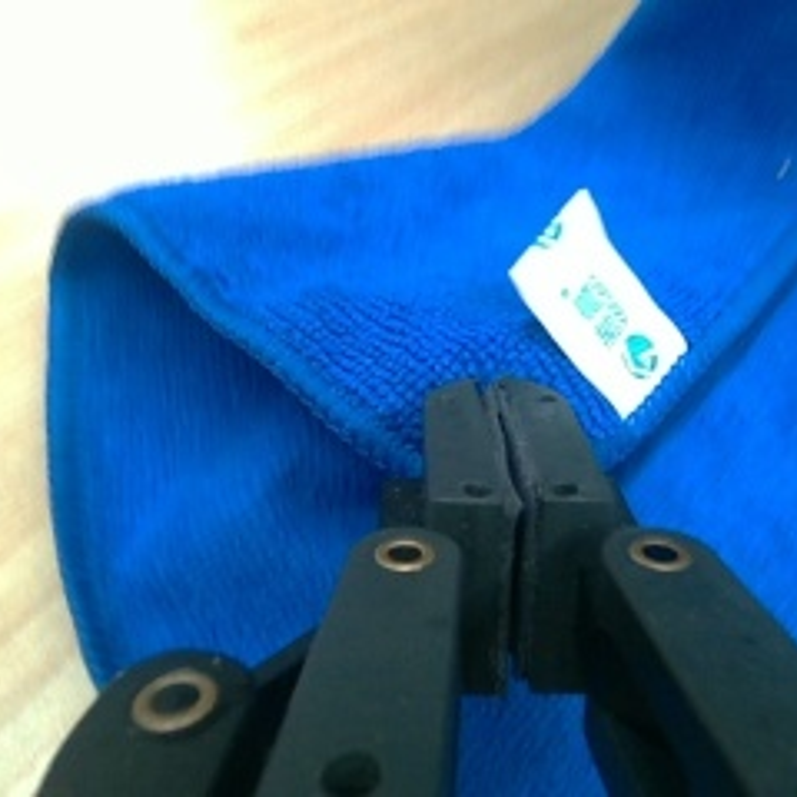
In real life, the white tag seen at (609, 323) is about 3.7 centimeters long.
